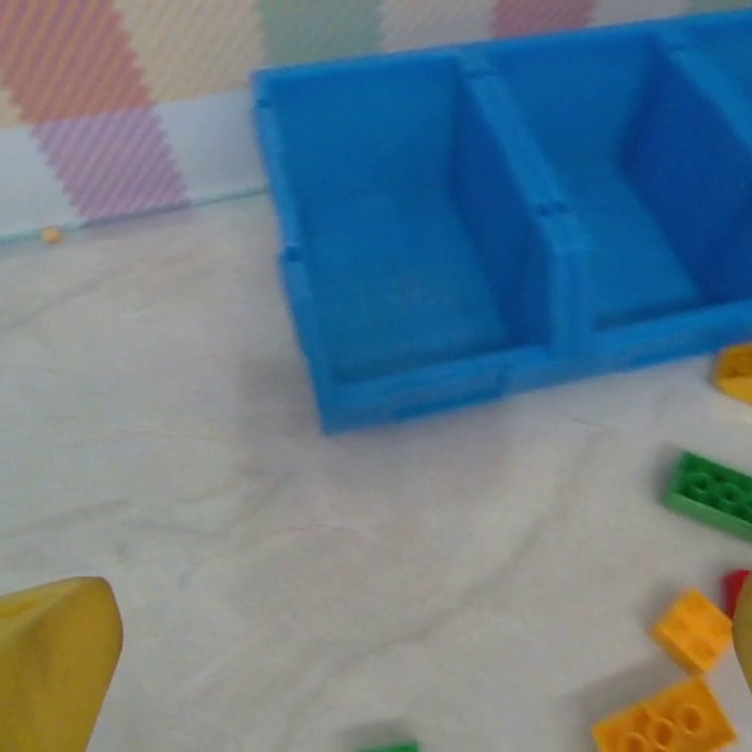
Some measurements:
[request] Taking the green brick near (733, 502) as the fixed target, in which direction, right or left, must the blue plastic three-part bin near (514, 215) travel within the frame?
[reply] Right
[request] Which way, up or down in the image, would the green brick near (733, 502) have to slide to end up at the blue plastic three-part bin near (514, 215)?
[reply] Up
